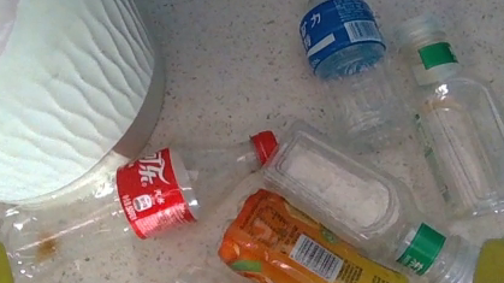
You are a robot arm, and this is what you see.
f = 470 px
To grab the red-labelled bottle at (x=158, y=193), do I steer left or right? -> Left.
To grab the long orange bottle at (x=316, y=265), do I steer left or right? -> Right.
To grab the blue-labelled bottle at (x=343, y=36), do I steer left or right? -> Right.
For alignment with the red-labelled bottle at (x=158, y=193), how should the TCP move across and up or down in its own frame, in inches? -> The sideways and vertical offset from the gripper's axis to the red-labelled bottle at (x=158, y=193) is 2.3 inches left and 6.0 inches down.
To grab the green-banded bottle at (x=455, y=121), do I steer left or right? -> Right.
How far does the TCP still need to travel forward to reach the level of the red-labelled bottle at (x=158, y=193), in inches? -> 8.3 inches in the pointing direction.
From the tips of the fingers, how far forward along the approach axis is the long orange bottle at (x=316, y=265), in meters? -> 0.163 meters or so.
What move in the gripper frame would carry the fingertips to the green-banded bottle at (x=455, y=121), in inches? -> It's 6.3 inches right, 4.0 inches down and 9.1 inches forward in the gripper's frame.
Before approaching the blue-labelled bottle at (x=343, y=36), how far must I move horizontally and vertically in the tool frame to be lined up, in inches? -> Go 3.3 inches right and 2.2 inches down.
